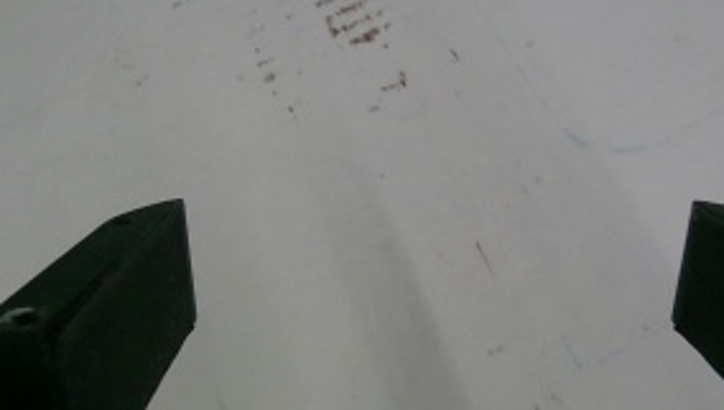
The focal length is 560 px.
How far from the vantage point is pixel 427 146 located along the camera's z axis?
0.862 feet

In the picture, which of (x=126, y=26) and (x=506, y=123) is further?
(x=126, y=26)

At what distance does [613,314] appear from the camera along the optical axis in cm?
22.7

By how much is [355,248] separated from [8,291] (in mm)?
157

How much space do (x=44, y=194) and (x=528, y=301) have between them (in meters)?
0.23

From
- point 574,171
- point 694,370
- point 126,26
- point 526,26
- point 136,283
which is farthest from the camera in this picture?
point 126,26

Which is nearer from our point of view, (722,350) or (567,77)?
(722,350)

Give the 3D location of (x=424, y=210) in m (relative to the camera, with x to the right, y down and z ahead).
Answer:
(0.028, 0.002, 0.251)

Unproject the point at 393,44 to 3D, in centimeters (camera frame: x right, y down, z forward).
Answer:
(1.7, -8.4, 28.6)

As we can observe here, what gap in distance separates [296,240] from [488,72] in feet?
0.42

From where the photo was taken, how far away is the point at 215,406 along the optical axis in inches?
8.95

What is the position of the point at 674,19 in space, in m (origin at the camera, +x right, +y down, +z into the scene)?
(0.162, -0.097, 0.279)

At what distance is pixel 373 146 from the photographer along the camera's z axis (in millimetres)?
265

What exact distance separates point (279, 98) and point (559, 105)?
5.46 inches

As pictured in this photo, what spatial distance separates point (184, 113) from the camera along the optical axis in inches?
11.07

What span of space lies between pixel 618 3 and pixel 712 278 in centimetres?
24.4

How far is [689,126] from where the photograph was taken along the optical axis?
0.838ft

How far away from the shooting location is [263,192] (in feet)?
0.86

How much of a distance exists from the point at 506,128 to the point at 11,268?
23.8 centimetres

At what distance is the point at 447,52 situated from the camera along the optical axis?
282 millimetres

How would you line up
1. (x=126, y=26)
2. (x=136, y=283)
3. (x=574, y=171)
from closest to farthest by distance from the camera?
(x=136, y=283) → (x=574, y=171) → (x=126, y=26)

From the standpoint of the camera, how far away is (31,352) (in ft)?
0.20

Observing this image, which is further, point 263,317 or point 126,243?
point 263,317
